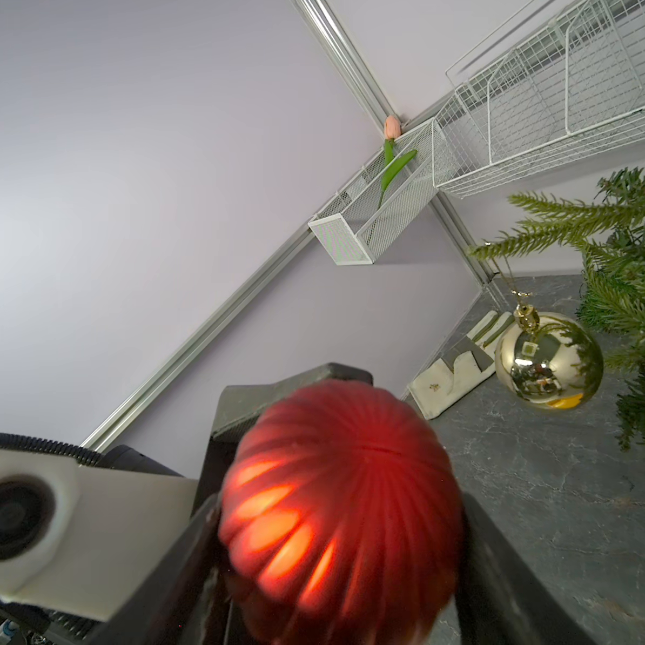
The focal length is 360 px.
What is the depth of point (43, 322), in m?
0.567
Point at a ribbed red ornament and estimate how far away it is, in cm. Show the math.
Pixel: (341, 502)
Opposite edges: (222, 512), (462, 512)
Size in pixels = 462 - 222 = 240 px
Physical size ≈ 5.2 cm
Distance = focal length × physical size / size in pixels = 360 × 5.2 / 240 = 7.8 cm
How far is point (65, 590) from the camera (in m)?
0.111
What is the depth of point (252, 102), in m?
0.693
